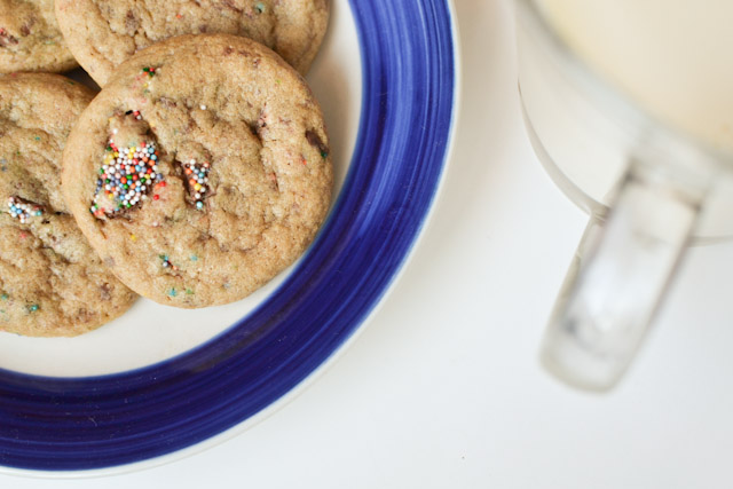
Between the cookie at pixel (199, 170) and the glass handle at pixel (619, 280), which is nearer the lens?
the glass handle
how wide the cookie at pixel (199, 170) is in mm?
around 75 mm
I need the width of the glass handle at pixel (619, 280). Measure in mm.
around 19 mm
